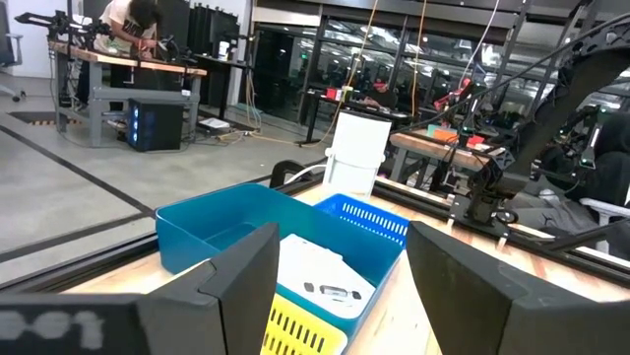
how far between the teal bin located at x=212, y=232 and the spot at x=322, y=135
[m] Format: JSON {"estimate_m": 4.082}
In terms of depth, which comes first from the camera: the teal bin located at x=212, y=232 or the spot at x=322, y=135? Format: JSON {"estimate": "teal bin located at x=212, y=232"}
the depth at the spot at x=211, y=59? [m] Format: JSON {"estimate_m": 3.451}
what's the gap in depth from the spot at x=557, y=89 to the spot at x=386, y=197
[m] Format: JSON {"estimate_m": 0.234}
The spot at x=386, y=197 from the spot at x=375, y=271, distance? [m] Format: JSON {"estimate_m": 0.376}
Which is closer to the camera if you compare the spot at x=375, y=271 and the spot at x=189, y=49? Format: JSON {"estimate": "spot at x=375, y=271"}
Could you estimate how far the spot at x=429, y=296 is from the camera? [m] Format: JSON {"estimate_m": 0.090}
